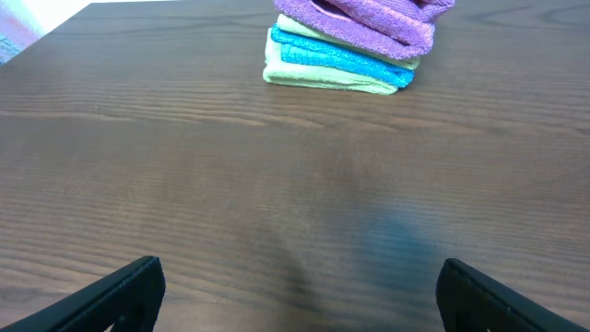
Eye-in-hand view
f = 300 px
Distance of the surface at column 37, row 66 from the lens? Report lengths in metres. 0.455 metres
is there a pale green cloth here Yep
At which pixel can you see a blue cloth, and how far away, in metres? column 341, row 58, 0.315 metres
Guess how far the surface at column 157, row 192 is from the lens. Report lengths in metres. 0.276 metres
